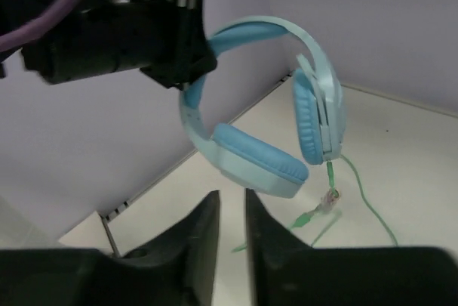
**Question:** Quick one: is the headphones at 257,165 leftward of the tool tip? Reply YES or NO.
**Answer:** NO

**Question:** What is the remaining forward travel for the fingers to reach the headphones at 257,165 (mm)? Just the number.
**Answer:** 101

